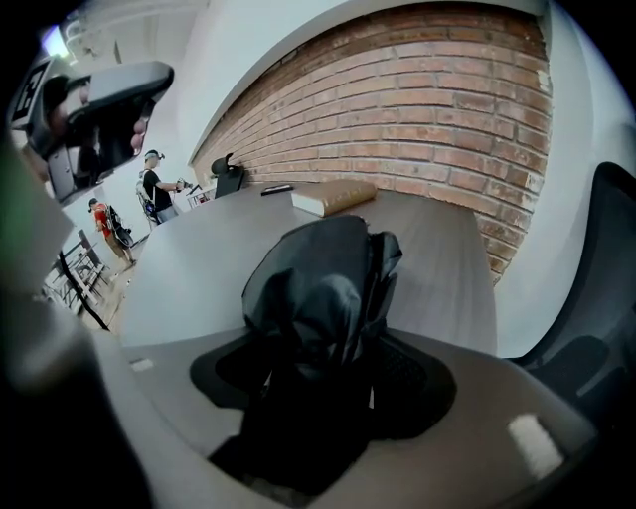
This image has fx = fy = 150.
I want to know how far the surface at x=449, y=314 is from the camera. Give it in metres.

0.124m

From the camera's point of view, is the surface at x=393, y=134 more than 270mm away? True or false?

true

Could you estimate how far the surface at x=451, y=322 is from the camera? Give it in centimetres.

11.7cm

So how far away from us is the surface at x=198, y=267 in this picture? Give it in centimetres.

24.1cm

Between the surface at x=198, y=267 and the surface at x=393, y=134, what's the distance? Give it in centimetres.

64.9cm

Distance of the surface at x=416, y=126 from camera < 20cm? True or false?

false

